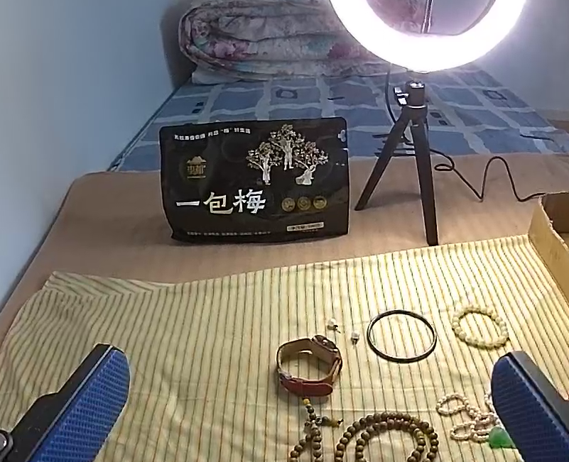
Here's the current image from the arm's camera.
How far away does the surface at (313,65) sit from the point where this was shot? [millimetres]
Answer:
I'd say 1229 mm.
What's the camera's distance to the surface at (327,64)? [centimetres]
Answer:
Estimated at 122.7 cm.
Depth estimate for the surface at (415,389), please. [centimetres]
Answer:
Estimated at 36.2 cm.
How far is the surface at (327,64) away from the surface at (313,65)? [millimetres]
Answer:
Close to 40 mm.
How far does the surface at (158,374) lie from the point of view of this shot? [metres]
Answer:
Approximately 0.394 m.
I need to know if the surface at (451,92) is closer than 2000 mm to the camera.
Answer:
Yes.
